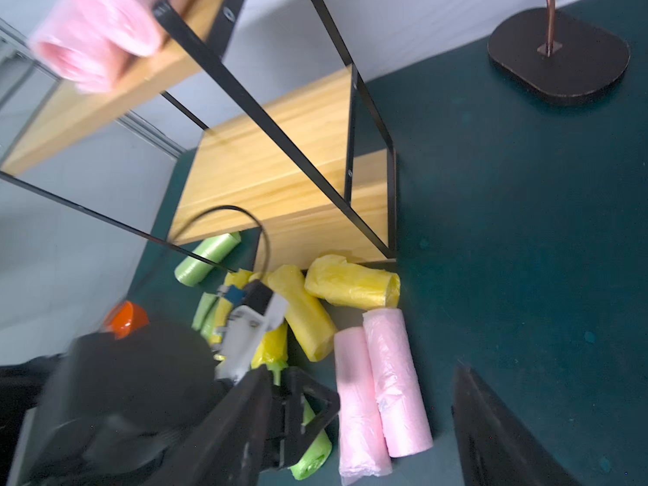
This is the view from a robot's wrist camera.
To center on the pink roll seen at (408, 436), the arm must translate right.
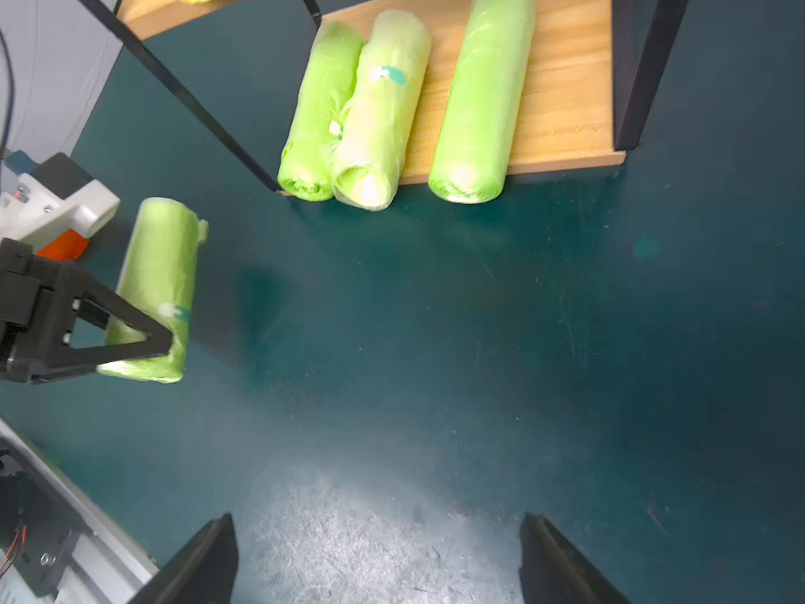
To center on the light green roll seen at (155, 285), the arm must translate left.
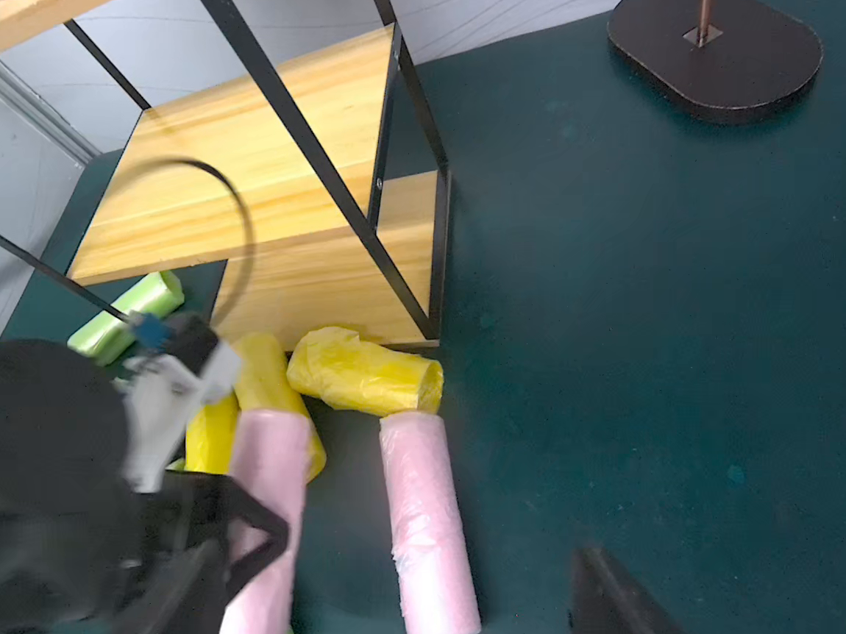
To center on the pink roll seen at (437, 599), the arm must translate right.
